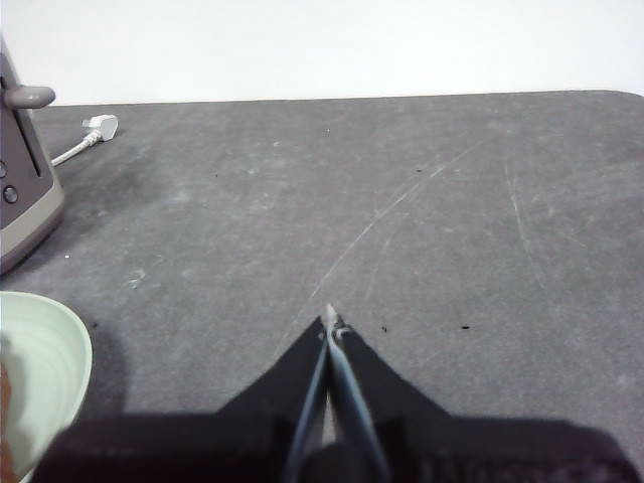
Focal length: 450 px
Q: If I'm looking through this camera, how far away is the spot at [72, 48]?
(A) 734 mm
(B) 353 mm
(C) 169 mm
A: A
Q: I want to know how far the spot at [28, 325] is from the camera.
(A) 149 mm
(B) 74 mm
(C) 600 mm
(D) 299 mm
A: D
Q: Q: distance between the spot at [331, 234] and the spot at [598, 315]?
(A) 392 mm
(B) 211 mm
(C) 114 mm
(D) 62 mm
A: B
